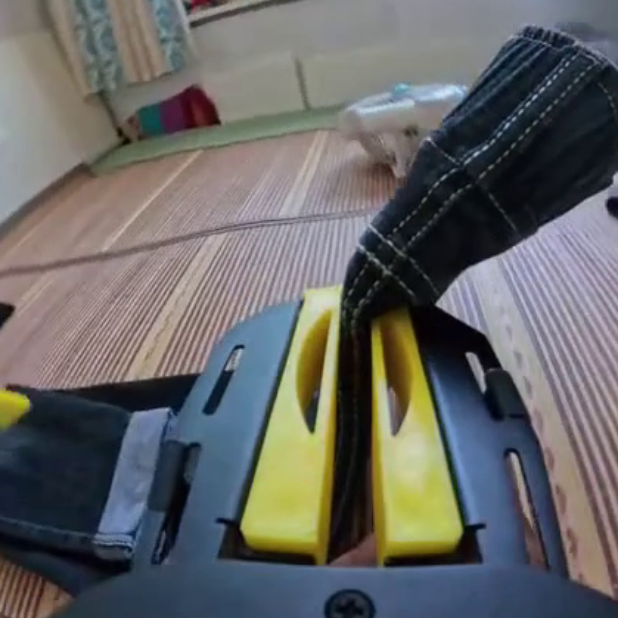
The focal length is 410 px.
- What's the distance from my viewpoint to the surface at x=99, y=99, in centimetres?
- Roughly 237 cm
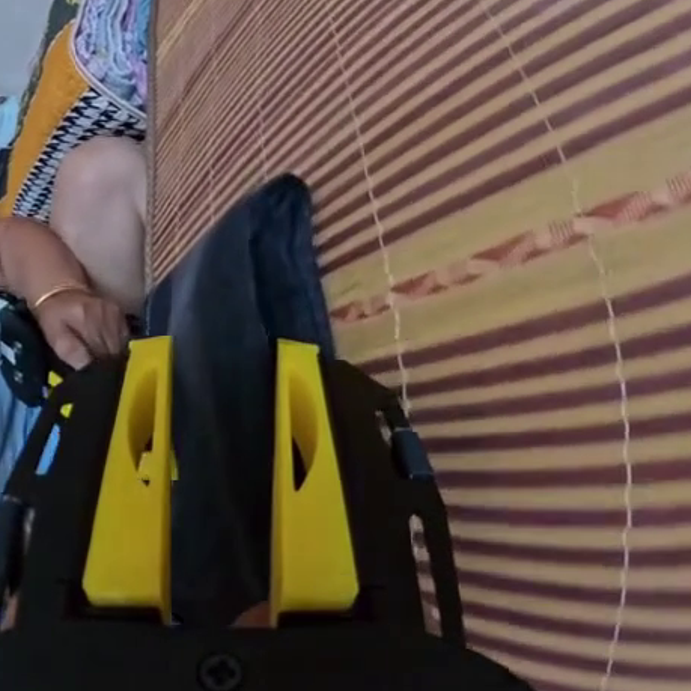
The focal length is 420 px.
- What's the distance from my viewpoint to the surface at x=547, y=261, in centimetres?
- Roughly 16 cm
